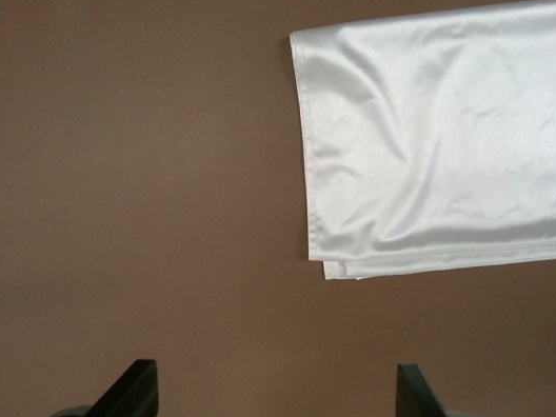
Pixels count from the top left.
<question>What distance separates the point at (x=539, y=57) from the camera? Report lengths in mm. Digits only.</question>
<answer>536</answer>
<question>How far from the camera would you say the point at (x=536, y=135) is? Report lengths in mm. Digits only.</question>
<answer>550</answer>
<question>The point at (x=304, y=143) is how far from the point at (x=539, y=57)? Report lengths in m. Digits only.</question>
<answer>0.337</answer>
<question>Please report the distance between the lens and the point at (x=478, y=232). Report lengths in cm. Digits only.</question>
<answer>56.8</answer>
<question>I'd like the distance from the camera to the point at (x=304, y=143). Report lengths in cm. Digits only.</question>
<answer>57.9</answer>
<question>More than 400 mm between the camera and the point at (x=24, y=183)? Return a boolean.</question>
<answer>true</answer>
